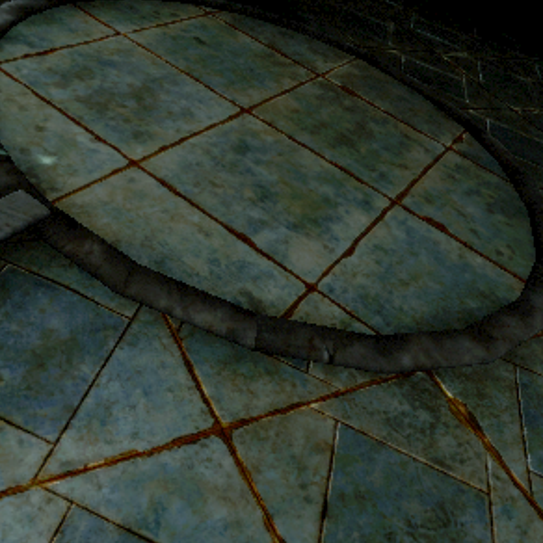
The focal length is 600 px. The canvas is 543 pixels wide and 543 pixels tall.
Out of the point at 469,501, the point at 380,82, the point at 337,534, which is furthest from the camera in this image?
the point at 380,82

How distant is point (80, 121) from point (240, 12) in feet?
7.70

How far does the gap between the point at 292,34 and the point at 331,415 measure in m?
3.52

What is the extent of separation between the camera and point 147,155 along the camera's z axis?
2.83 meters

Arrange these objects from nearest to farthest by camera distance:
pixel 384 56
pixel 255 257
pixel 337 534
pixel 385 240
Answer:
pixel 337 534 → pixel 255 257 → pixel 385 240 → pixel 384 56

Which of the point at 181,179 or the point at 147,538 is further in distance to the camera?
the point at 181,179

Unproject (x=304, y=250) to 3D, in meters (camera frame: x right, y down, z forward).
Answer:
(0.13, -0.10, 2.73)

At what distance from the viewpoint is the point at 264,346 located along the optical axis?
2.19 m

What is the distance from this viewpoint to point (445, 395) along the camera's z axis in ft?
7.85

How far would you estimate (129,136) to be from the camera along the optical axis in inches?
114

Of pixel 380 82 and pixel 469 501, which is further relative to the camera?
pixel 380 82

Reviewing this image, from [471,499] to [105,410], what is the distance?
48.3 inches

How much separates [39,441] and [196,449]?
0.46 metres

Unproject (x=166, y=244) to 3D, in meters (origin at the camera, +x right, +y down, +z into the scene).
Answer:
(-0.44, -0.12, 2.42)

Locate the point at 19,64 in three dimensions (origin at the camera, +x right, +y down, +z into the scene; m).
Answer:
(-1.37, -1.13, 3.02)

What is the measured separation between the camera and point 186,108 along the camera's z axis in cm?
328

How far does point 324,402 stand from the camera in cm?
214

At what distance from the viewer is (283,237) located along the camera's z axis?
2.74 metres

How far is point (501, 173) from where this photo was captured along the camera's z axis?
13.3 ft

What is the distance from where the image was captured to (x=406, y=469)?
207cm

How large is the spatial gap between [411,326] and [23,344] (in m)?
1.58

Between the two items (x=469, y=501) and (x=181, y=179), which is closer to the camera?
(x=469, y=501)

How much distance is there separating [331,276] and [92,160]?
1204mm
